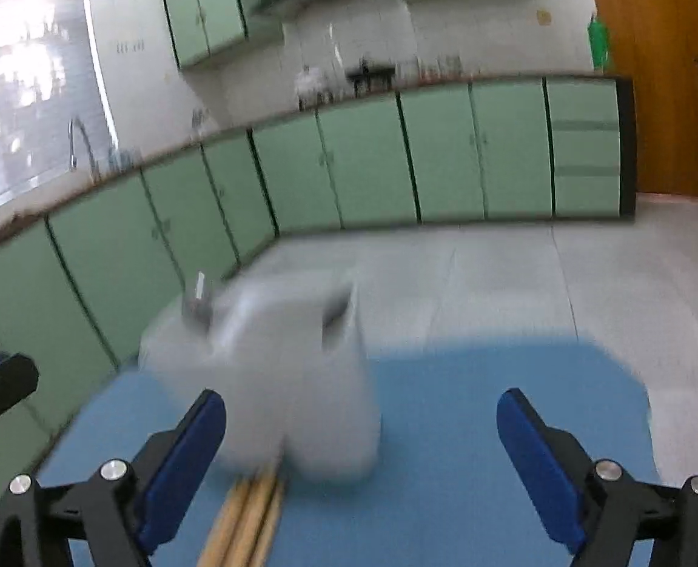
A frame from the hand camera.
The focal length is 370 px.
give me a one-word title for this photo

kitchen

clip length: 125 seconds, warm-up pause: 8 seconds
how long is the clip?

the clip is 125 seconds long.

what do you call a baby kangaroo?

a joey

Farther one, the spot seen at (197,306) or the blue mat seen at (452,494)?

the spot seen at (197,306)

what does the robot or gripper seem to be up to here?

handling items near a white container

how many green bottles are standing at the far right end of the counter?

there is one green bottle there.

